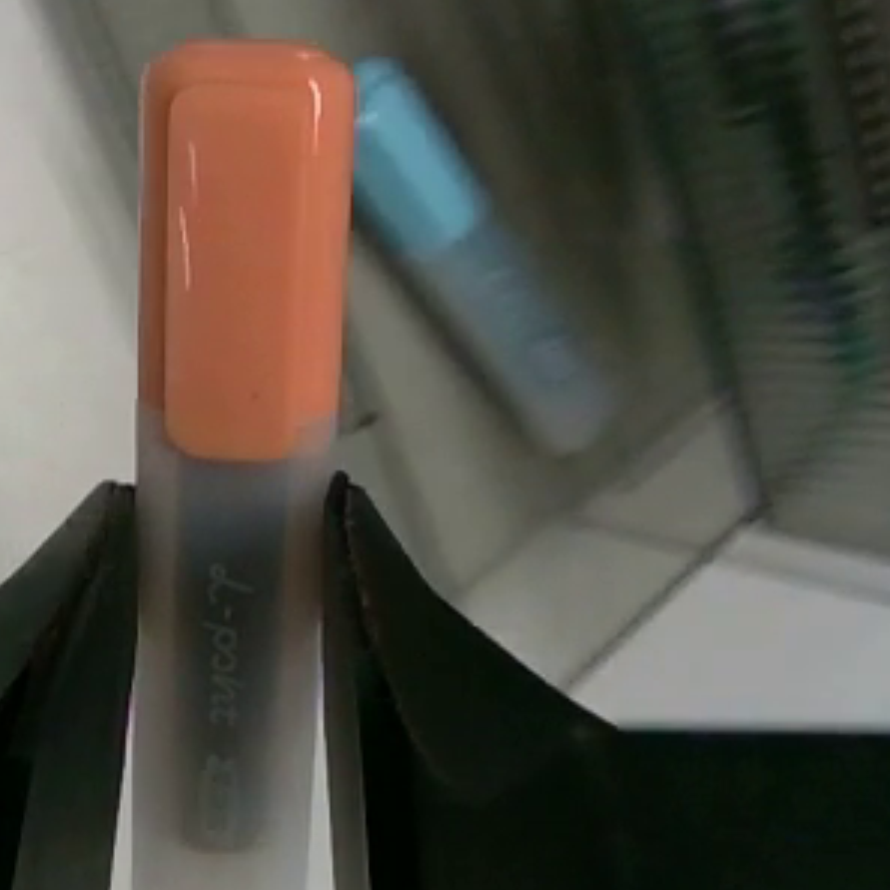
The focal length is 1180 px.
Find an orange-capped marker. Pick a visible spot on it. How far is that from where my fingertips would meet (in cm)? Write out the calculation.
Where the fingertips would meet: at (232, 511), depth ≈ 14.9 cm
Orange-capped marker: at (244, 121), depth ≈ 11.7 cm
Ahead = object depth − fingertip depth = 11.7 − 14.9 = -3.2 cm
Right of the fingertips ≈ 0.2 cm
Down from the fingertips ≈ -4.2 cm
Distance = √(ahead² + right² + down²) = √((-3.2)² + 0.2² + (-4.2)²) = 5.3 cm
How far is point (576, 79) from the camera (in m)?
0.326
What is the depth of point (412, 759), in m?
0.067
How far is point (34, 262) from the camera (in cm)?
24.4
